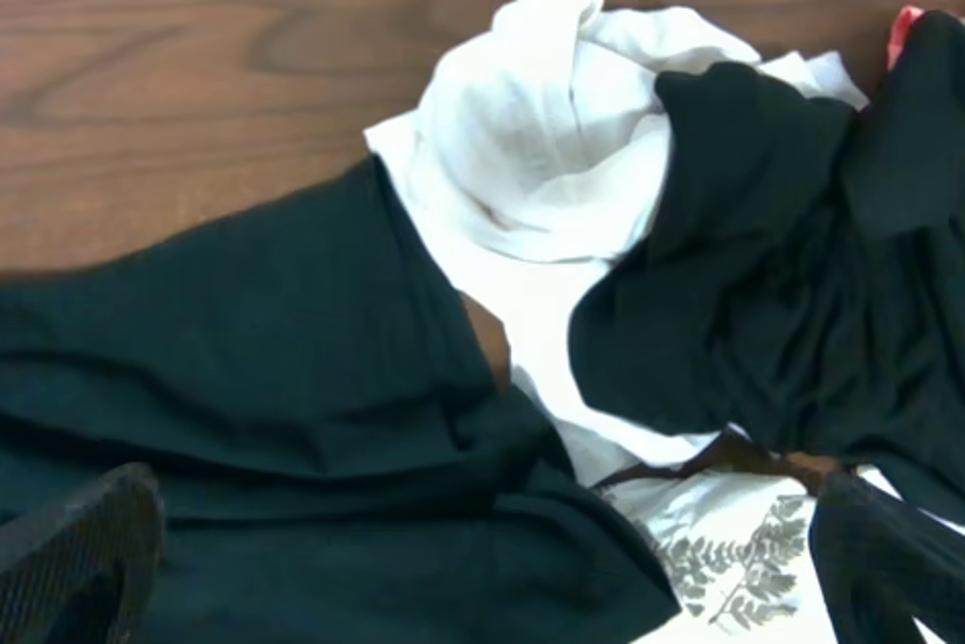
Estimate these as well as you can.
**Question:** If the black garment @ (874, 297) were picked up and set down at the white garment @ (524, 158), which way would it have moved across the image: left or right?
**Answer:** left

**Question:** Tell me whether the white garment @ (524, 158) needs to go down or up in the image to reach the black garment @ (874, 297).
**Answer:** down

